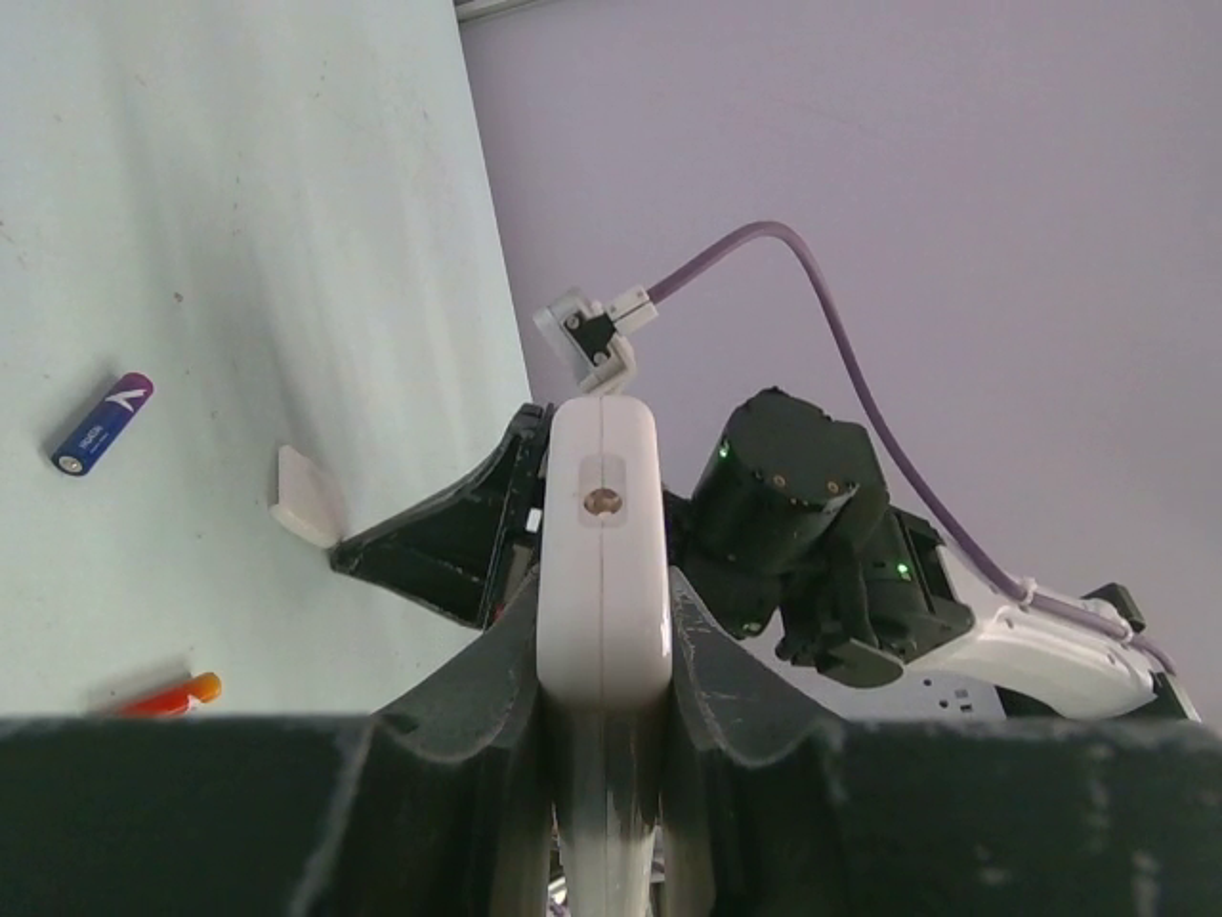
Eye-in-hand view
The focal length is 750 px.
Query: In the real world, how wide is the small white plastic cover located at 604,591?
Result: 18 mm
Query: Which of the small white plastic cover located at 604,591 and the blue-purple battery located at 128,392 is at the greater distance from the camera?
Result: the blue-purple battery
